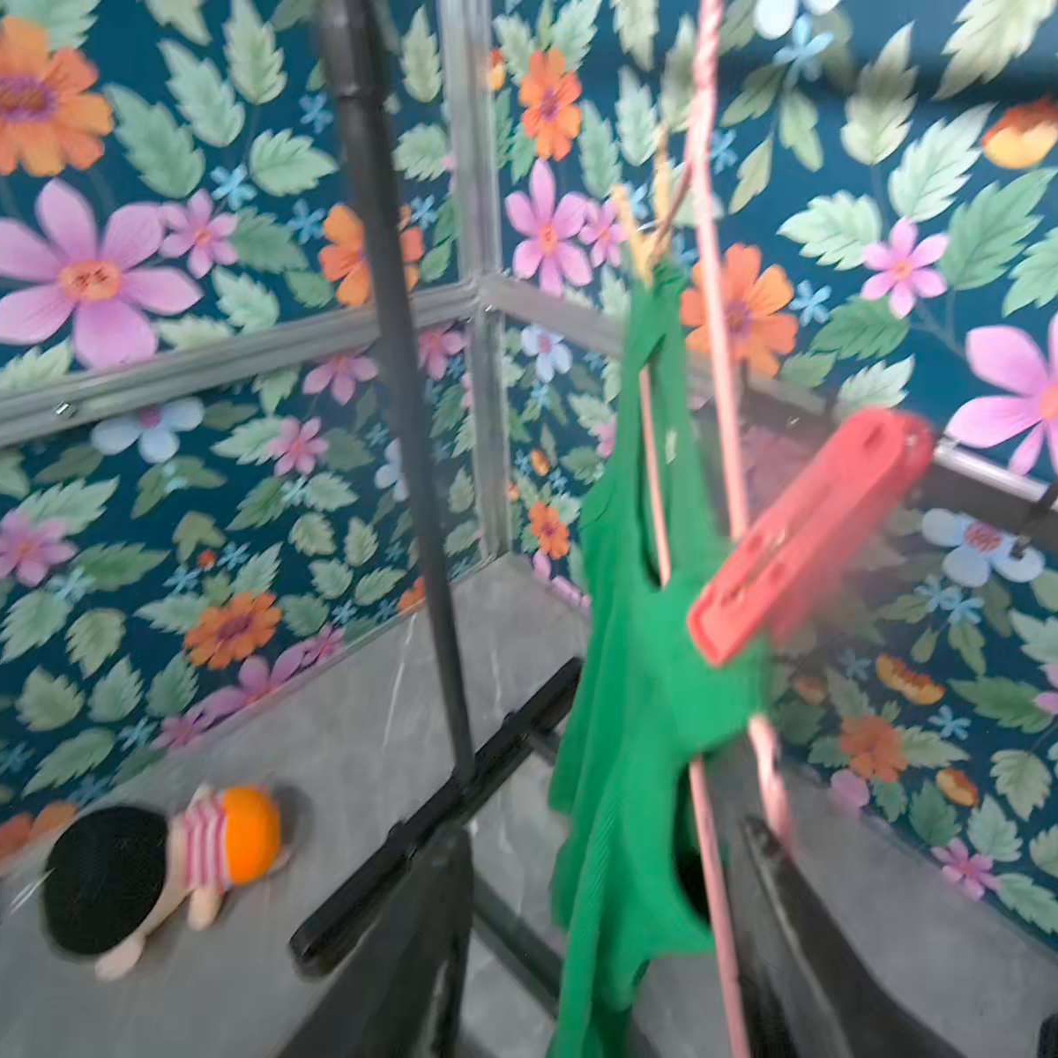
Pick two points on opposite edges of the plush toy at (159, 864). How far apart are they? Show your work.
Physical size: about 13.1 cm
Edges: (125, 806), (197, 929)
Apparent size = sqrt((197 - 125)^2 + (929 - 806)^2) = 143 px
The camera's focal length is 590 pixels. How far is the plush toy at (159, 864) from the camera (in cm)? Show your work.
Depth = focal length * physical size / apparent size = 590 * 13.1 / 143 = 54.0 cm
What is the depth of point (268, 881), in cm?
58.5
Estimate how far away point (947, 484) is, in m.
0.461
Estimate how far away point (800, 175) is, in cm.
46.2
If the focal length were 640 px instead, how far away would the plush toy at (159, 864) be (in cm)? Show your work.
Depth = focal length * physical size / apparent size = 640 * 13.1 / 143 = 58.6 cm
